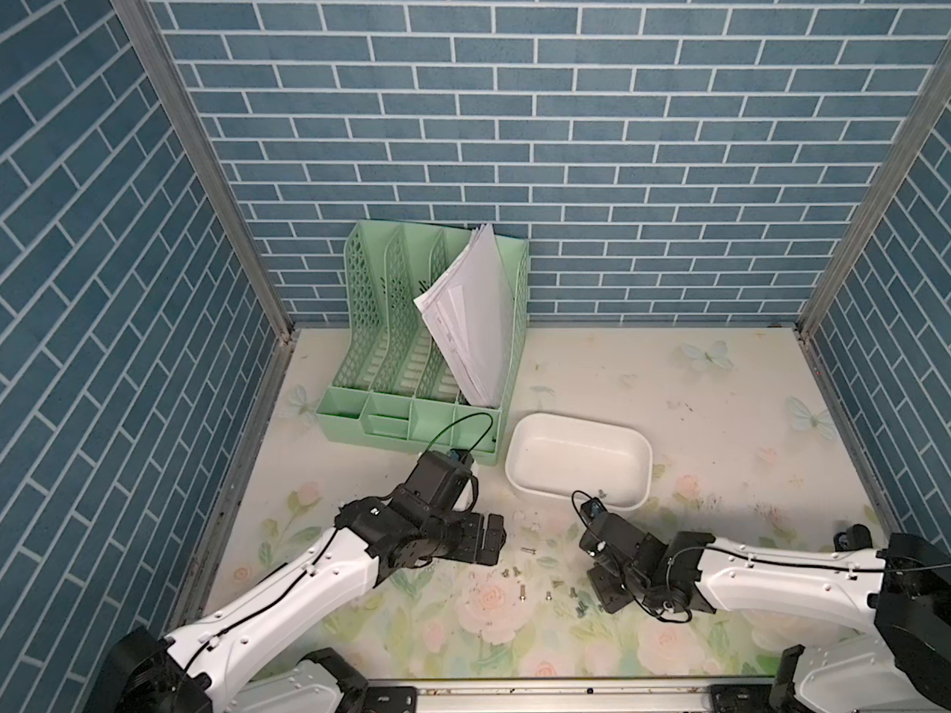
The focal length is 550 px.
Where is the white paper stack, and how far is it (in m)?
(467, 310), 0.923 m
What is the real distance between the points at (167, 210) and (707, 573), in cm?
94.3
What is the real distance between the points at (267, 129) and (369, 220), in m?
0.221
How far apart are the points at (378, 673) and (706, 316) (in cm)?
96.8
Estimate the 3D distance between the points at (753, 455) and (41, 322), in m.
1.082
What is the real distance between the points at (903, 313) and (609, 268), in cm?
53.6
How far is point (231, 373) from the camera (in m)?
1.055
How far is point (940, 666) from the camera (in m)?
0.423
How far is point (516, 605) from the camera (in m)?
0.850
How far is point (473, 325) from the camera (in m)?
0.950
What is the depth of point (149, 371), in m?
0.821
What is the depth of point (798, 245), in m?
1.109
